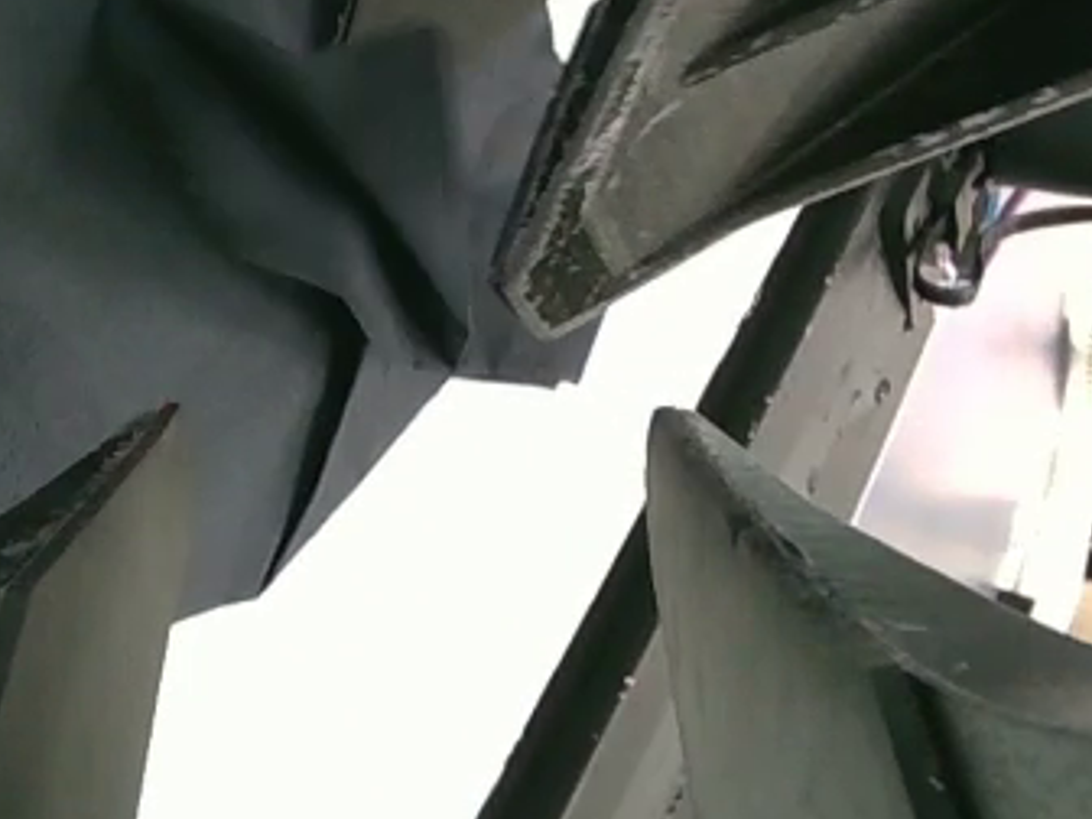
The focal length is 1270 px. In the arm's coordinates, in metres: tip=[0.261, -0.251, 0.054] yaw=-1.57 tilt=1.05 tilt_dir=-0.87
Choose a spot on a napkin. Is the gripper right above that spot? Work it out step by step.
Napkin: at (76, 118)
Going straight down, the gripper lands at: (142, 361)
Offset right in the picture: about -0.008 m
Offset up in the picture: about 0.035 m
Picture right, in the arm's axes = (cos(yaw), sin(yaw)) = (cos(-1.57), sin(-1.57)) = (0.001, -1.000)
Picture up, in the arm's axes = (-sin(yaw), cos(yaw)) = (1.000, 0.001)
Move = offset right * picture right + offset up * picture up = -0.008 * (0.001, -1.000) + 0.035 * (1.000, 0.001) = (0.035, 0.008) m
Goal = tip + move = (0.261, -0.251) + (0.035, 0.008) = (0.296, -0.243) m
Length of the move = sqrt(0.035^2 + 0.008^2) = 0.036 m
Lined up (within 0.02 m)? 0.036 >= 0.02, so no
